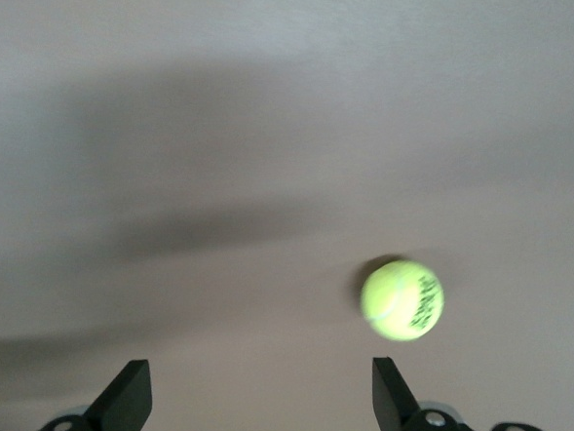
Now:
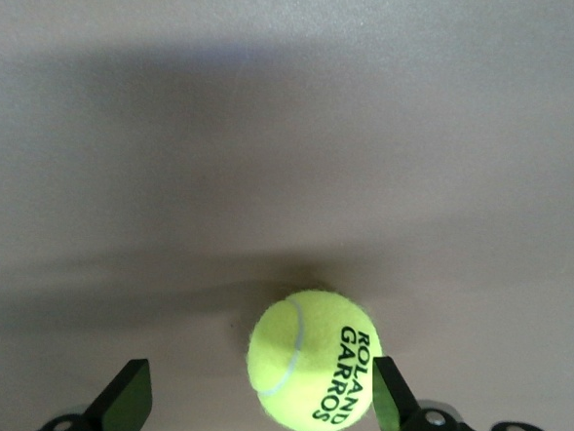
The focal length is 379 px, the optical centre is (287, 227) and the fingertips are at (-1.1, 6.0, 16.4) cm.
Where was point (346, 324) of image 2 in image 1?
[421, 276]
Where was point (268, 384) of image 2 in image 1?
[380, 312]
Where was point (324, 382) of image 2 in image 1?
[413, 306]
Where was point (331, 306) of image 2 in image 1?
[413, 267]
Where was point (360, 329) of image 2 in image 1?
[429, 278]
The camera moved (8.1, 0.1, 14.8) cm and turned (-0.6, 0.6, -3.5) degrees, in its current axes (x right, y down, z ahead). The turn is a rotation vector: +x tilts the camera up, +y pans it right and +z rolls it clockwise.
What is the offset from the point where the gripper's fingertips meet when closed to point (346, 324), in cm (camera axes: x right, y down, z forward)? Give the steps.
In image 1: (421, 276)
Lens distortion: small
Corrected for the turn = (421, 276) rotated by (0.6, -0.6, 3.5) degrees = (413, 280)
Parallax in x = 413 - 346 = 67 px
Pixels from centre = 413 - 287 = 126 px
Depth = (focal length * move right - pixels from centre * move ahead) / parallax = (379 * 8.1 - 126 * 14.8) / 67 = (3069.9 - 1864.8) / 67 = 1205.1 / 67 = 18.0 cm
Right of the camera = (x - centre x) * depth / focal length = (346 - 287) * 18.0 / 379 = 2.8 cm
Down from the camera = (y - centre y) * depth / focal length = (324 - 227) * 18.0 / 379 = 4.6 cm
Offset = (right, down, depth) - fingertips = (2.8, 4.6, 18.0) - (-1.1, 6.0, 16.4) = (3.9, -1.4, 1.6) cm
Would closing now pinch that exact spot? no
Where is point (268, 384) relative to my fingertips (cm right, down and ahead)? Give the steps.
In image 1: (380, 312)
Lens distortion: small
Corrected for the turn = (380, 312) rotated by (0.6, -0.6, 3.5) degrees = (370, 313)
Parallax in x = 370 - 268 = 102 px
Pixels from centre = 370 - 287 = 83 px
Depth = (focal length * move right - pixels from centre * move ahead) / parallax = (379 * 8.1 - 83 * 14.8) / 102 = (3069.9 - 1228.4) / 102 = 1841.5 / 102 = 18.1 cm
Right of the camera = (x - centre x) * depth / focal length = (268 - 287) * 18.1 / 379 = -0.9 cm
Down from the camera = (y - centre y) * depth / focal length = (384 - 227) * 18.1 / 379 = 7.5 cm
Offset = (right, down, depth) - fingertips = (-0.9, 7.5, 18.1) - (-1.1, 6.0, 16.4) = (0.2, 1.5, 1.7) cm
Would closing now pinch that exact spot? maybe
